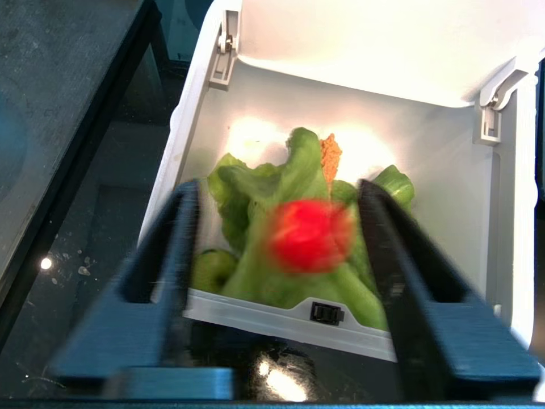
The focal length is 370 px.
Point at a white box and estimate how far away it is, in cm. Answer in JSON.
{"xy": [324, 55], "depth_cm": 18.4}
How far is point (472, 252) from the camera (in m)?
0.173
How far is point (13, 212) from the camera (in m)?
0.253
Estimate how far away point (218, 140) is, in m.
0.251
